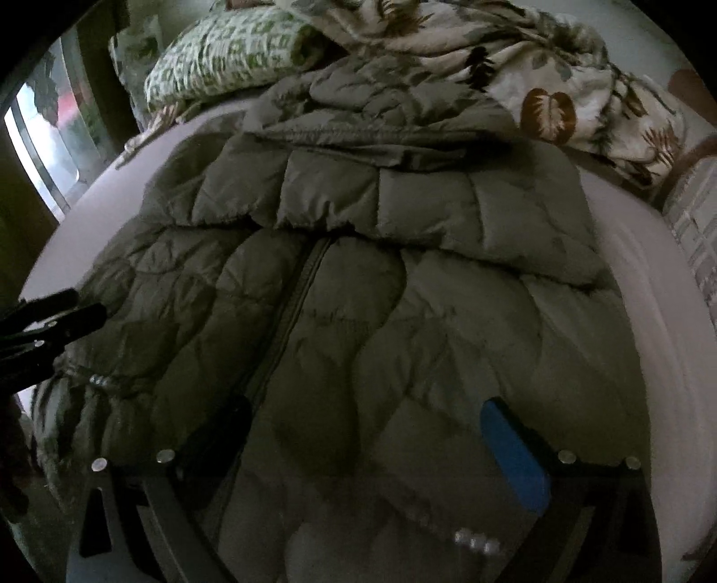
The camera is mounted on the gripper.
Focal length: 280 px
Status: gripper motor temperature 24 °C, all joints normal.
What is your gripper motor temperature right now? My gripper motor temperature is 24 °C.
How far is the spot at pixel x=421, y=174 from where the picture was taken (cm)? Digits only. 17.8
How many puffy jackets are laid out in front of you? There is one puffy jacket.
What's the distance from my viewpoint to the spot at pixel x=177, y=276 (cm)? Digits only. 18.0
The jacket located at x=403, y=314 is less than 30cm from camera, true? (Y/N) Y
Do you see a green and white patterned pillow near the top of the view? Yes, toward the upper left.
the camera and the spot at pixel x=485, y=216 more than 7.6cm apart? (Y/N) Y
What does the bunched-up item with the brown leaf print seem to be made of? Soft fabric.
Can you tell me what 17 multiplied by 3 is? 17 multiplied by 3 is 51.
